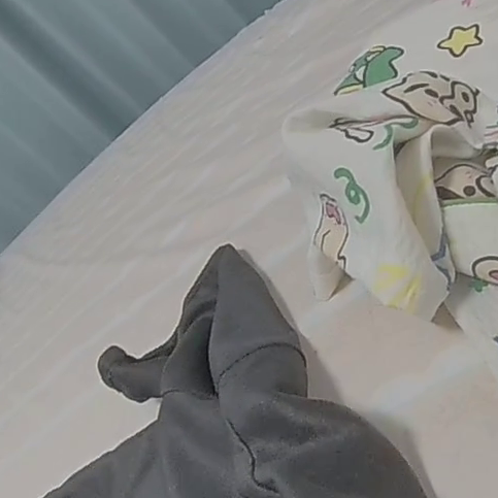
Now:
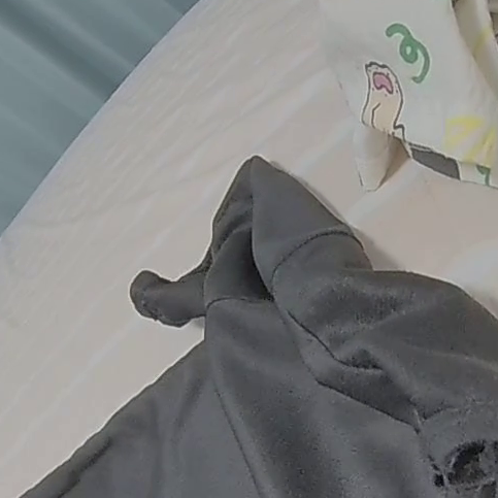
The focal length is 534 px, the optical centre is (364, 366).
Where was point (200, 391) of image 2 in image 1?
[150, 468]
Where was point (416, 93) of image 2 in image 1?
[357, 231]
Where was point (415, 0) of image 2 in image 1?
[361, 148]
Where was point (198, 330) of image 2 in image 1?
[155, 409]
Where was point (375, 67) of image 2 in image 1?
[327, 198]
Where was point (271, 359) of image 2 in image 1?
[211, 454]
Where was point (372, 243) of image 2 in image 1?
[315, 355]
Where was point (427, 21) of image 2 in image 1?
[369, 170]
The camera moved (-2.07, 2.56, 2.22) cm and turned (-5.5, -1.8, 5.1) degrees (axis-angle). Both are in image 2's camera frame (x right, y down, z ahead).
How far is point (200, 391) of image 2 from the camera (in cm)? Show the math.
Match in image 1: (150, 468)
Lens distortion: too large to triangulate
Depth ≈ 26.3 cm
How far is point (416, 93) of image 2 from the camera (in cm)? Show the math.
Match in image 1: (357, 231)
Lens distortion: too large to triangulate
Depth ≈ 18.1 cm
